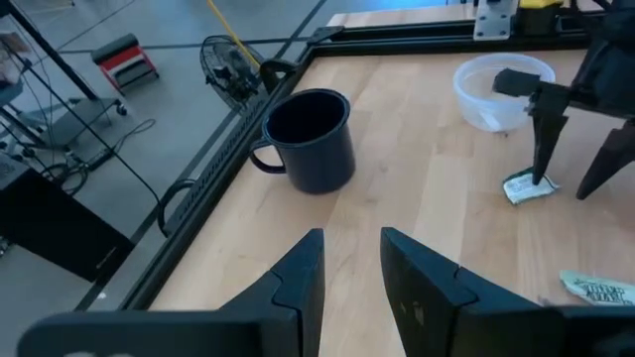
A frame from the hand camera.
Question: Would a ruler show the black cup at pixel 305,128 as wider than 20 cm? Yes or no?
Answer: No.

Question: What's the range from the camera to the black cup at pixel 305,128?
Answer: 409 mm.

